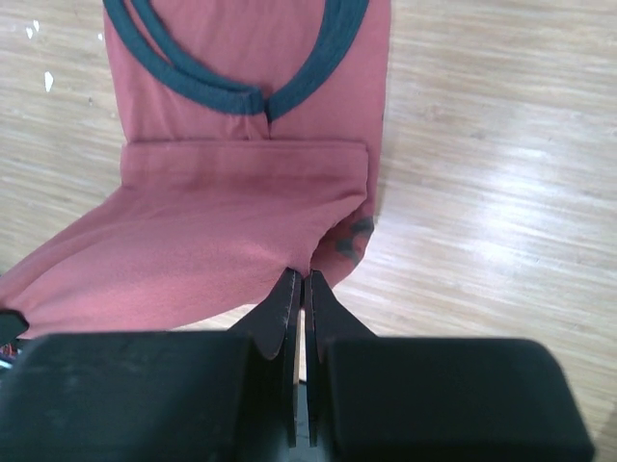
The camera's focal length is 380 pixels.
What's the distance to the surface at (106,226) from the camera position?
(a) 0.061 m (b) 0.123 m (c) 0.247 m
(c)
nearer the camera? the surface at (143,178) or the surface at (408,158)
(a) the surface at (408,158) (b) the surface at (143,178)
(a)
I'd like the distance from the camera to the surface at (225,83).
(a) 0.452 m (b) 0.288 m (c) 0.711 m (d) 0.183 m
(b)
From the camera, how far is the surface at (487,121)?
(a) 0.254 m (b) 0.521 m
(a)
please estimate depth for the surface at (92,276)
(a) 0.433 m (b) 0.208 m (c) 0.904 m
(b)
